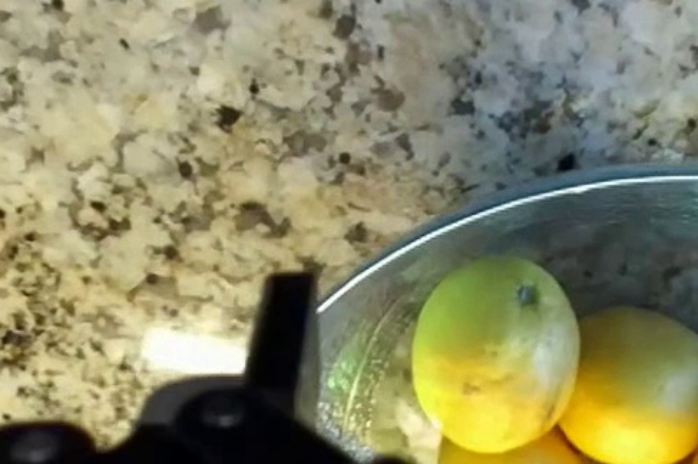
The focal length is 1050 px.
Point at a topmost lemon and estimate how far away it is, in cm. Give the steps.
Pixel: (498, 322)
Opposite edges: (495, 257), (495, 451)
Size in pixels = 451 - 257 = 194 px
True size ≈ 6.5 cm
Depth = focal length · true size / size in pixels = 1050 · 6.5 / 194 = 35.2 cm
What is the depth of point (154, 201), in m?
0.410
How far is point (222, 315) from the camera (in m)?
0.430
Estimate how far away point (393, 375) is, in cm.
43.2
